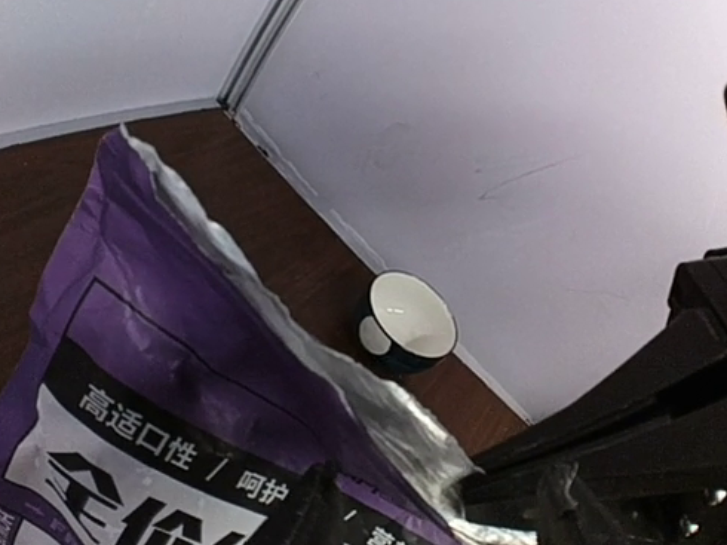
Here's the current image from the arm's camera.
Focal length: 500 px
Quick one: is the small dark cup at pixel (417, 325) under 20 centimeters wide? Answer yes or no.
Yes.
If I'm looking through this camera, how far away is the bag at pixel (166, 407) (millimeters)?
Approximately 112 millimeters.
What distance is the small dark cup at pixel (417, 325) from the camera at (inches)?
Approximately 21.2 inches.
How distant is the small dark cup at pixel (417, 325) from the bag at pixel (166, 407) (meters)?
Approximately 0.433 meters.
